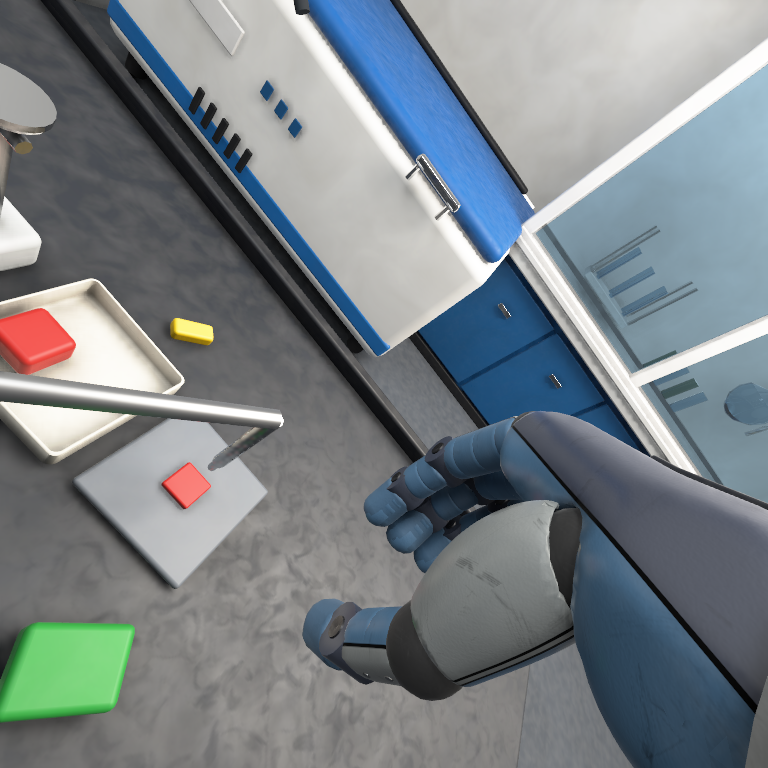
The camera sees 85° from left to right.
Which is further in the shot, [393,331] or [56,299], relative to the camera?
[393,331]

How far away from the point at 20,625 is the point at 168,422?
0.802 ft

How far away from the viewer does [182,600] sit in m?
0.49

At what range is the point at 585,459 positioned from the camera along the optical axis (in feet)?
0.27

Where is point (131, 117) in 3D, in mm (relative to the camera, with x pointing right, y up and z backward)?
(-469, 495, -768)

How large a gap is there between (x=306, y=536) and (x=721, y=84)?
2254 mm

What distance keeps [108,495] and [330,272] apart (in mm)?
1673

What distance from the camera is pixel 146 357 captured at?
0.58 m

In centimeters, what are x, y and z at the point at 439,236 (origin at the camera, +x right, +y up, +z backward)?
(23.0, 61.0, -171.0)

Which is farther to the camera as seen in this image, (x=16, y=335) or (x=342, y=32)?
(x=342, y=32)

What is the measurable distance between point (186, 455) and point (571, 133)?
3.41 m

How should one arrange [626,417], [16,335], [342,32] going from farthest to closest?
[626,417]
[342,32]
[16,335]

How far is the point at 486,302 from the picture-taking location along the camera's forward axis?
2.44m

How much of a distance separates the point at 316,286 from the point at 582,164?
7.420ft

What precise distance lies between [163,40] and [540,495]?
98.67 inches

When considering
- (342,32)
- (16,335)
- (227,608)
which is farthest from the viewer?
(342,32)

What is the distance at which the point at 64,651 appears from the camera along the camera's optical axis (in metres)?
0.37

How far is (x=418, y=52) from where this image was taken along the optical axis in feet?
7.54

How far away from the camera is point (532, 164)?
3098 mm

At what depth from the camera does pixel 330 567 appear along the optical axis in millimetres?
639

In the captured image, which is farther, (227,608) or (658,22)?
(658,22)

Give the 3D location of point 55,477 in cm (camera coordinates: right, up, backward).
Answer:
(-36.1, -10.3, -45.5)

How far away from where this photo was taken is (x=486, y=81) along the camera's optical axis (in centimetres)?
298.0
